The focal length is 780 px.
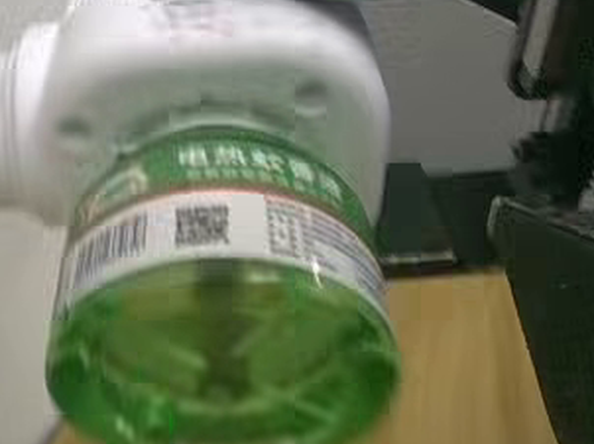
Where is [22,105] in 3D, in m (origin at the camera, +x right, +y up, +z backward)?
(-0.037, 0.015, -0.098)

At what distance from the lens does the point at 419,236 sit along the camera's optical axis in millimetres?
147

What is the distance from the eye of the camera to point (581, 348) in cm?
8.9

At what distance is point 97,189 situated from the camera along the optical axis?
89 mm

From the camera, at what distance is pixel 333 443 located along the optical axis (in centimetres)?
9.5

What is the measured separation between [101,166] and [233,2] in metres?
0.03

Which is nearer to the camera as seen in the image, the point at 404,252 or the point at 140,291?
the point at 140,291

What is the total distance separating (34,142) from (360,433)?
0.06 m

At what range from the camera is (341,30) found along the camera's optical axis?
10.2 centimetres

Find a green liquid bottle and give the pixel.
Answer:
[219, 321]

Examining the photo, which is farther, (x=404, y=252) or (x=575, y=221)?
(x=404, y=252)

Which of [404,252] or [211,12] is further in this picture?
[404,252]

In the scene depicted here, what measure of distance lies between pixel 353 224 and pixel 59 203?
0.04 meters

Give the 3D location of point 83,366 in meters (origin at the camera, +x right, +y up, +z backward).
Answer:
(-0.023, -0.016, -0.081)

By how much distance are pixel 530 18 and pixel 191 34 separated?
76 mm

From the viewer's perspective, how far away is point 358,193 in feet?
0.36

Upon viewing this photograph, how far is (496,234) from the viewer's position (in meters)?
0.10

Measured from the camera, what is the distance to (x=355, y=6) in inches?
4.40
